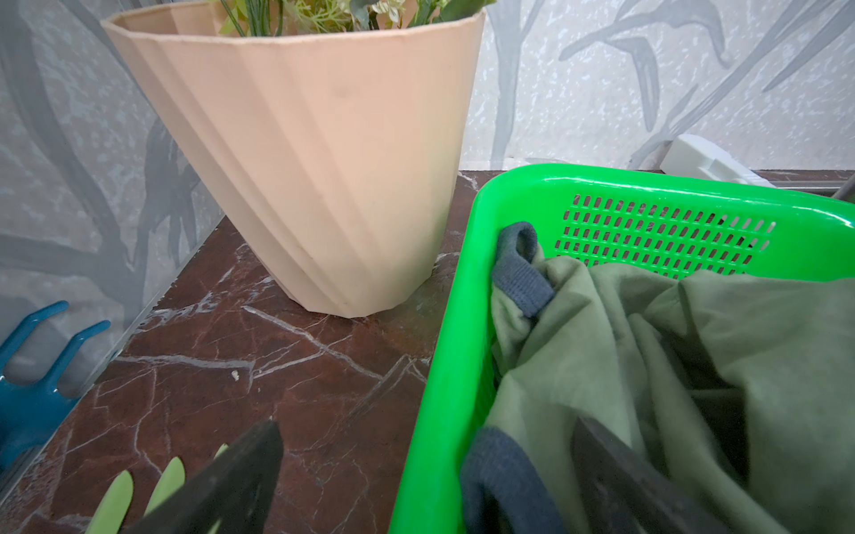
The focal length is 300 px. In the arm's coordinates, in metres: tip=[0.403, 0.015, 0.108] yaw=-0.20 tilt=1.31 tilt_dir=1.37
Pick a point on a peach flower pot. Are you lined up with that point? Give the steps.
Peach flower pot: pixel (316, 127)
Where the gripper would land, going straight down: (426, 439)
Error right in the picture ≈ -0.046 m
Error up in the picture ≈ 0.093 m
Picture right, in the arm's axes = (cos(yaw), sin(yaw)) = (cos(-0.20), sin(-0.20)) = (0.980, -0.199)
Picture up, in the arm's axes = (-sin(yaw), cos(yaw)) = (0.199, 0.980)
Move = error right * picture right + error up * picture up = -0.046 * (0.980, -0.199) + 0.093 * (0.199, 0.980) = (-0.027, 0.100) m
Goal = tip + move = (0.403, 0.015) + (-0.027, 0.100) = (0.376, 0.115) m
Distance to move = sqrt((-0.027)^2 + 0.100^2) = 0.104 m
Lined up (within 0.02 m)? 0.104 >= 0.02, so no
